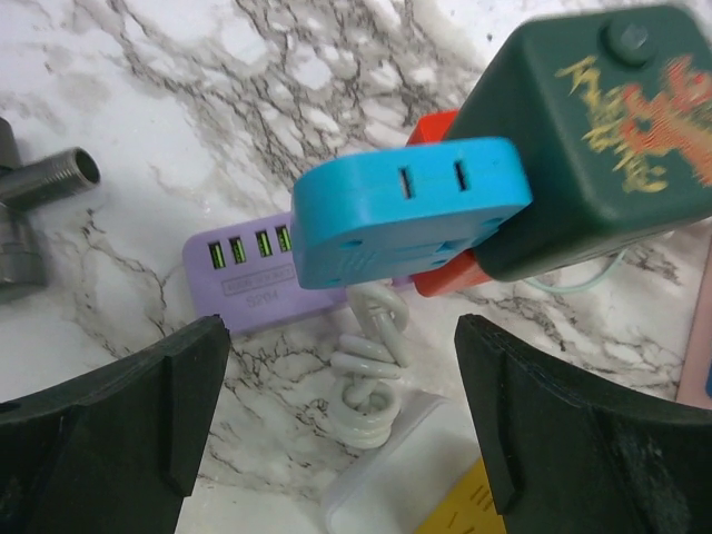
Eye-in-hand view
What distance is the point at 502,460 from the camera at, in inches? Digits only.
4.2
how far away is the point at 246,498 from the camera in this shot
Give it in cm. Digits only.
20.6
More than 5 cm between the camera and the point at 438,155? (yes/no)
Yes
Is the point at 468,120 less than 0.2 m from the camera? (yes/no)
Yes
